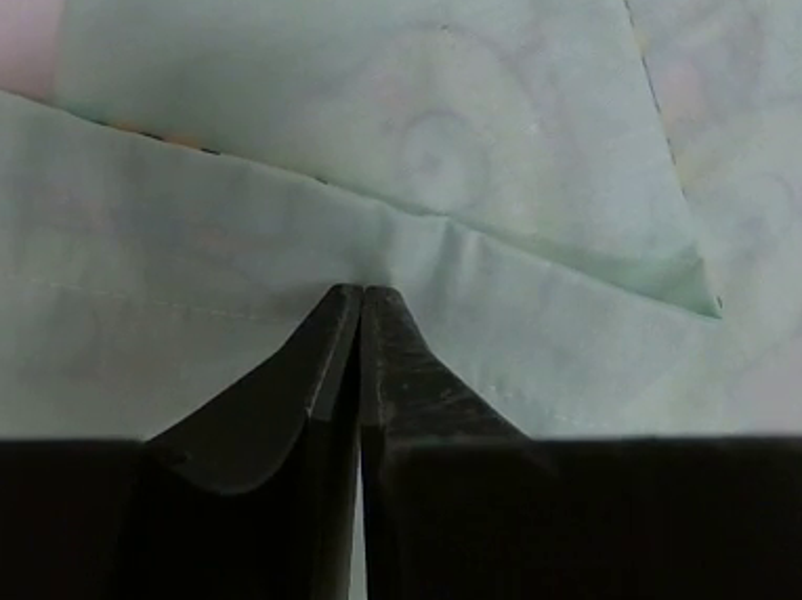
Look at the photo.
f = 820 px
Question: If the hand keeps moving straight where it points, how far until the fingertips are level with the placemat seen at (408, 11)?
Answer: Around 2.2 centimeters

